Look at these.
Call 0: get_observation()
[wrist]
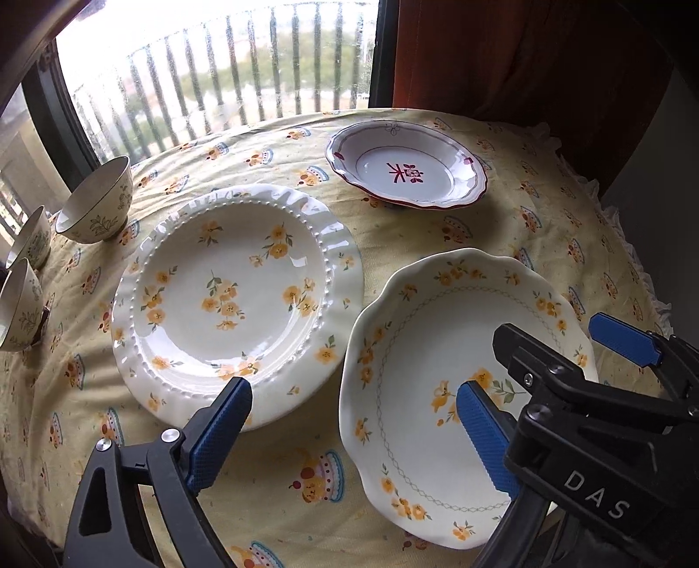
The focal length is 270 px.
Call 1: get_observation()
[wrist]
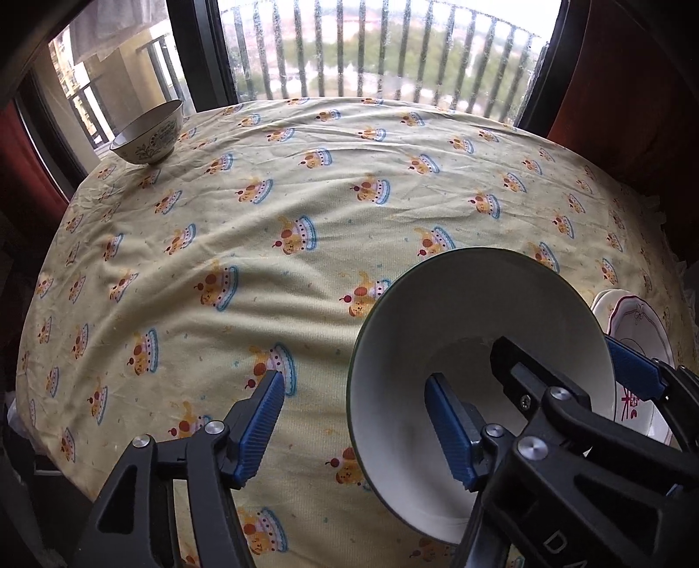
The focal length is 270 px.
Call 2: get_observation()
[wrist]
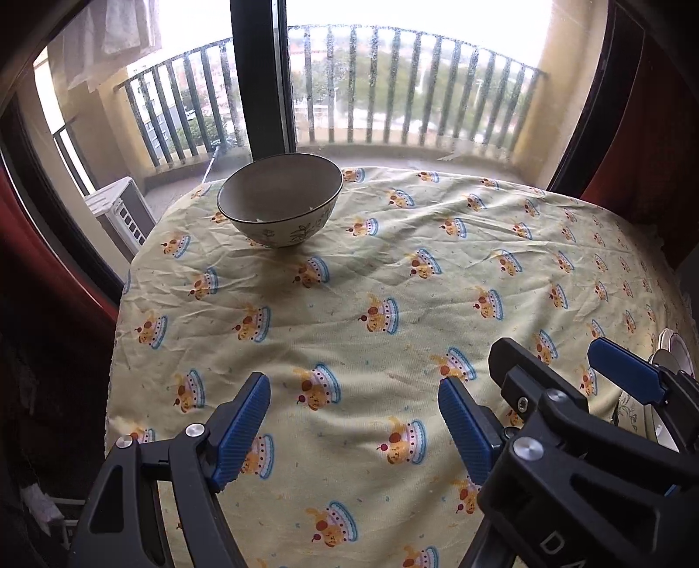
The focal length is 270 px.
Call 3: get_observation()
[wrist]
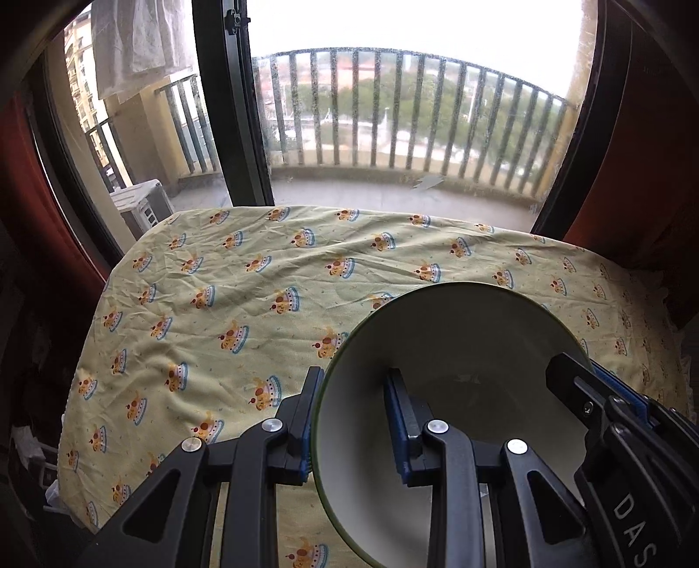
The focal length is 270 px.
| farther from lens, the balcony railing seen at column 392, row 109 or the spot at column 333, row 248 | the balcony railing seen at column 392, row 109 |
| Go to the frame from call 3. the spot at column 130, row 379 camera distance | 24.9 centimetres |
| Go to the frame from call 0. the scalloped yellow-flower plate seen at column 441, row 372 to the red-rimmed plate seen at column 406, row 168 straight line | 23.0 centimetres |
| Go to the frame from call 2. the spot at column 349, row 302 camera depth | 25.1 centimetres |
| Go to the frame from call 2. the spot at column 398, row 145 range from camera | 180.4 centimetres |
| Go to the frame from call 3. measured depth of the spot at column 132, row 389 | 24.2 centimetres |
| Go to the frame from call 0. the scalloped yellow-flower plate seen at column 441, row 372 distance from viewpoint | 17.9 centimetres |
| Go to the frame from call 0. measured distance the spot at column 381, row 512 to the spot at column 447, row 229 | 24.1 centimetres |
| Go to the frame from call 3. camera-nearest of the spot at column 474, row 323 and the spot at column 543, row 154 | the spot at column 474, row 323 |
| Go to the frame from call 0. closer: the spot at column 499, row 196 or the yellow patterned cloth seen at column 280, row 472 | the yellow patterned cloth seen at column 280, row 472 |
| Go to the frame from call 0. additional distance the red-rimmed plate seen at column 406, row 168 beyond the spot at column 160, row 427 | 13.0 centimetres |
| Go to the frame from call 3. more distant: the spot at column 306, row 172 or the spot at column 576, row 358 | the spot at column 306, row 172 |
